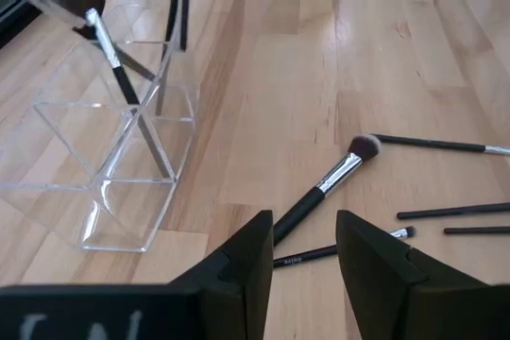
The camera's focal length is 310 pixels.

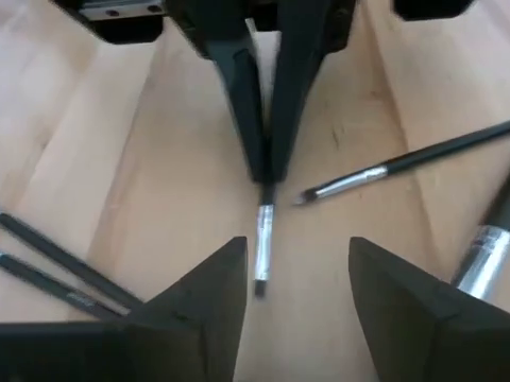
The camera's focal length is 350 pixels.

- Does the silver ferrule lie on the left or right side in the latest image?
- Right.
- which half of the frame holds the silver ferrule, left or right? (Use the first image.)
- Right.
